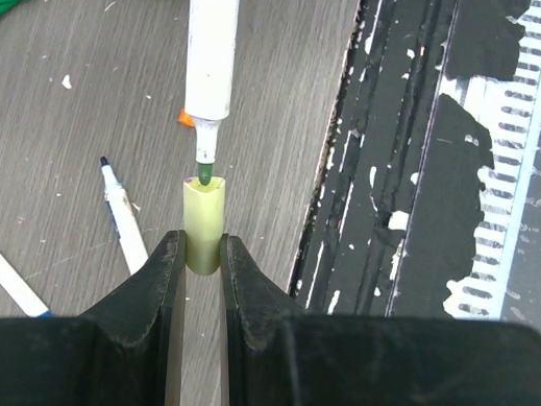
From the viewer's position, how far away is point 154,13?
12.42 inches

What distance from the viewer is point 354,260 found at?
0.308 metres

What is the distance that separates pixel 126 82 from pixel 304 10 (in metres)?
0.136

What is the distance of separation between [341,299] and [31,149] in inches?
9.45

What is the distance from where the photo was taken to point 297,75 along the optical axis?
0.316 m

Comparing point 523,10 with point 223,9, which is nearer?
point 223,9

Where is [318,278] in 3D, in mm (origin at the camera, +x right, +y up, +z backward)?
(30, -49, -307)

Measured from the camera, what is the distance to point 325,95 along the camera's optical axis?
1.036ft

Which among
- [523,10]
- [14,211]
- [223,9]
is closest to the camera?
[223,9]

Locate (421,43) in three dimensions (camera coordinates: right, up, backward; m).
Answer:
(0.101, 0.109, -0.321)

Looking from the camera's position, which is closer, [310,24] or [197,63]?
[197,63]

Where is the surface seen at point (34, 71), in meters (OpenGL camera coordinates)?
(-0.174, 0.097, -0.309)

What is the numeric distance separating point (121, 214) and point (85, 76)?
10.7cm

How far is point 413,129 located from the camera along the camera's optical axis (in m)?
0.316

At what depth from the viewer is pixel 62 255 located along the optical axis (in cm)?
30.0

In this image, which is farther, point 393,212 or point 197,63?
point 393,212

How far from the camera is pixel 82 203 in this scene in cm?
30.3

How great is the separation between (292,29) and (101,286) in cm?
22.3

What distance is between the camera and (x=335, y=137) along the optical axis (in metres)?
0.315

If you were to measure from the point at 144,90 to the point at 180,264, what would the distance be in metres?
0.227

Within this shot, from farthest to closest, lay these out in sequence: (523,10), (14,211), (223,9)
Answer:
(523,10) → (14,211) → (223,9)

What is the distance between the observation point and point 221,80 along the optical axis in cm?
11.9

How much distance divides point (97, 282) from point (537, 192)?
29.5 centimetres
